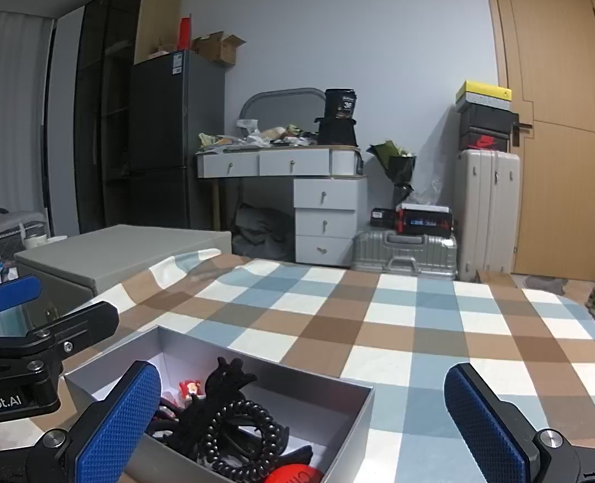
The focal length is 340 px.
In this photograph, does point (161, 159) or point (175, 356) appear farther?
point (161, 159)

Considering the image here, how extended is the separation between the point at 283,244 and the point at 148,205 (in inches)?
37.55

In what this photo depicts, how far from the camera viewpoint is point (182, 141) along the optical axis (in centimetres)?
192.5

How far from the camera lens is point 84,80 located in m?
2.205

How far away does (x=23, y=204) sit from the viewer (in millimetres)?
2450

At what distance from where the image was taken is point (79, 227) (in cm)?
249.9

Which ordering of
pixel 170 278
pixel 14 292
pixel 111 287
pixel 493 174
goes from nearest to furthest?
pixel 14 292, pixel 111 287, pixel 170 278, pixel 493 174

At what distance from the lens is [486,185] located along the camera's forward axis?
1.425 meters

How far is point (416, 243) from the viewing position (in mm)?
1404

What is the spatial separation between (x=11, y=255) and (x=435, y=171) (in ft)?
7.834

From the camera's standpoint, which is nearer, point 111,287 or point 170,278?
point 111,287

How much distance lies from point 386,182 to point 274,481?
1.982 meters

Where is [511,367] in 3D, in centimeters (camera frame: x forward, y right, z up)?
(28.0, 21.8, -12.5)

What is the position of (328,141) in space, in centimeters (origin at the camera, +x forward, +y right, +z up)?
(176.0, 16.6, 53.8)

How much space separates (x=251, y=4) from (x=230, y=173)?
4.606ft

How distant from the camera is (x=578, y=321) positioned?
0.354 meters

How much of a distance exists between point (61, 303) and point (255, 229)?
1589 millimetres

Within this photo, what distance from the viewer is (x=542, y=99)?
1616 mm

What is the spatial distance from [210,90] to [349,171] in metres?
1.157

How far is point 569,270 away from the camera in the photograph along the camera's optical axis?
174.8 centimetres

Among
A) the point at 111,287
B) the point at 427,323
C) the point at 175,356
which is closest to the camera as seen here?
the point at 175,356

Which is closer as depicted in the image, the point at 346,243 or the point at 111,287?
the point at 111,287

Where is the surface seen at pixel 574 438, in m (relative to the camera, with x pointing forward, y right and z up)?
(0.167, 0.220, -0.150)
